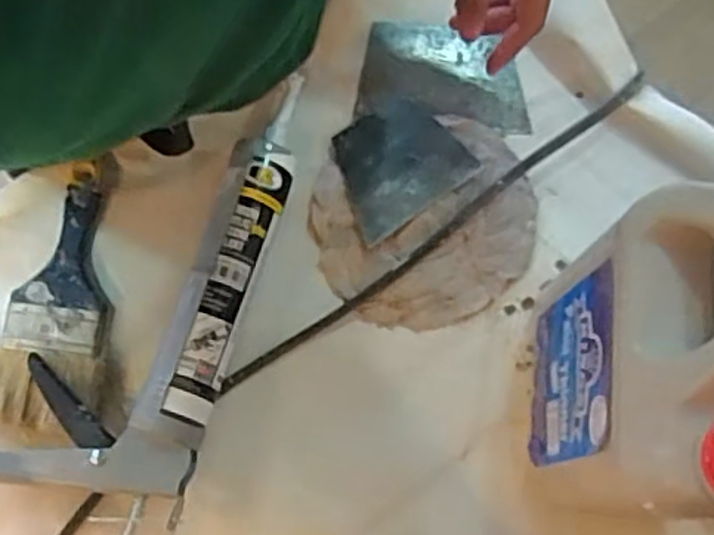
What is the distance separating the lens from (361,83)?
0.691 m

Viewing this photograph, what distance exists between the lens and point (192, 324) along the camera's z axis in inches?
22.83

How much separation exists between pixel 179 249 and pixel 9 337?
138mm

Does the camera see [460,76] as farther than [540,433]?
Yes

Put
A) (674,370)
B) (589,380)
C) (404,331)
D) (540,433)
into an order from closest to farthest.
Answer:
(674,370) → (589,380) → (540,433) → (404,331)

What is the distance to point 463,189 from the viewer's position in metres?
0.649

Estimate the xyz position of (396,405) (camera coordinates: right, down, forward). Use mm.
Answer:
(30, 104, 634)

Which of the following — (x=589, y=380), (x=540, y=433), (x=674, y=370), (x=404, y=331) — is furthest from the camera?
(x=404, y=331)

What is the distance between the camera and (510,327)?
652 millimetres

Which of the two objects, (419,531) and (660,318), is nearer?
(660,318)

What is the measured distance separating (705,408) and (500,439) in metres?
0.220

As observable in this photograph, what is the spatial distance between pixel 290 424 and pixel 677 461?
0.289 m

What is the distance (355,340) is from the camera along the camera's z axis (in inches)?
25.30

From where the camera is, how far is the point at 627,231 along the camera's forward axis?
0.475 metres

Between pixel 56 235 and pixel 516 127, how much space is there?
0.373 meters

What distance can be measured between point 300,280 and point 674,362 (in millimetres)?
298

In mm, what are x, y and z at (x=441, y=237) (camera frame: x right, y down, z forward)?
(64, -23, 643)

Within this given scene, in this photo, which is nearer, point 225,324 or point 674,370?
point 674,370

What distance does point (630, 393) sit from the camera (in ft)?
1.475

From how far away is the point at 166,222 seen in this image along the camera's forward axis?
64.1cm

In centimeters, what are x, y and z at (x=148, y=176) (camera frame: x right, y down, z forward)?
(-16.3, -7.1, 65.6)

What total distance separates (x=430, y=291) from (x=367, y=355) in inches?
2.70

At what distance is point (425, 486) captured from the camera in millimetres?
617
